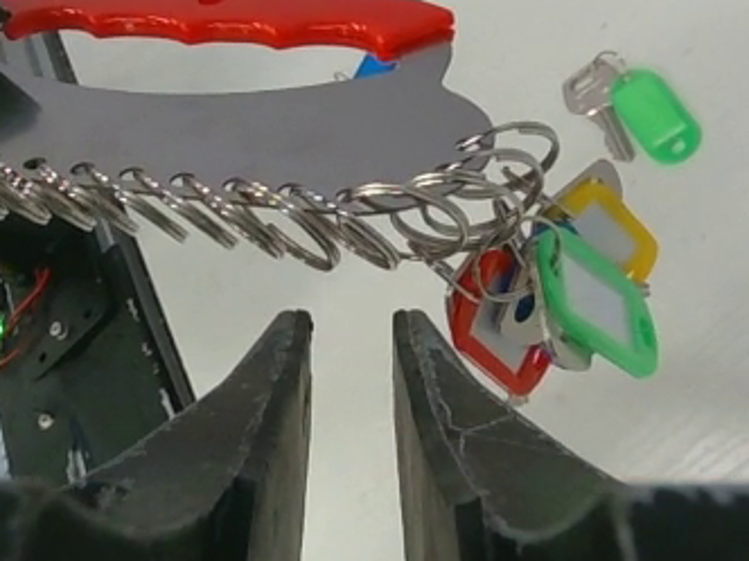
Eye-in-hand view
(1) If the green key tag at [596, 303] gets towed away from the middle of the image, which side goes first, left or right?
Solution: right
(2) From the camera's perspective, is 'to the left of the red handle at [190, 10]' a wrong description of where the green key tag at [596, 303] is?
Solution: yes
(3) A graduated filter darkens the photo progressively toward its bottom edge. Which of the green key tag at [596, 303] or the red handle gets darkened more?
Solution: the green key tag
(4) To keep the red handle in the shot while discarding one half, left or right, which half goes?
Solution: right
